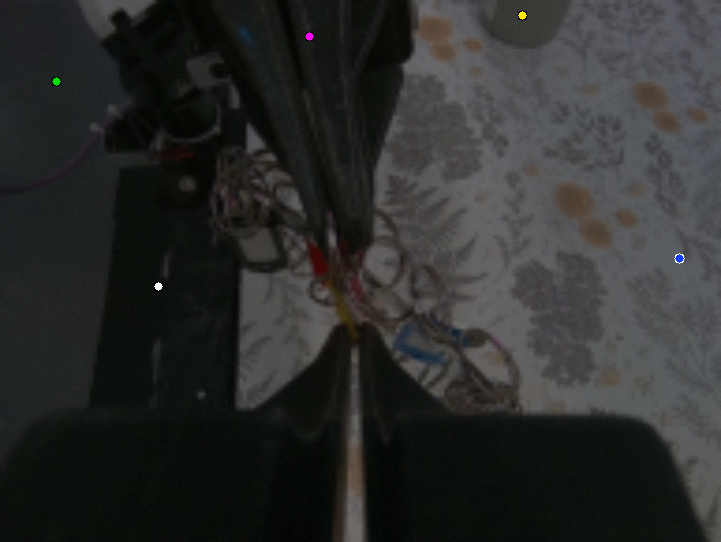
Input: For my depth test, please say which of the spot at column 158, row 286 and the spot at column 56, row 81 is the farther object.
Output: the spot at column 56, row 81
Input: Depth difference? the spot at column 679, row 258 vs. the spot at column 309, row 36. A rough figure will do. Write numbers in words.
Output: thirteen inches
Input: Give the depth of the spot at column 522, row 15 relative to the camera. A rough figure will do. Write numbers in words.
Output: twenty inches
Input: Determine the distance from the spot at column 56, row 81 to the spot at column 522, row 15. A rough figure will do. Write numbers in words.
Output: twenty-two inches
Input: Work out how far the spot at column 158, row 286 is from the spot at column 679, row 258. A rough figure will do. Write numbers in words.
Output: twenty inches
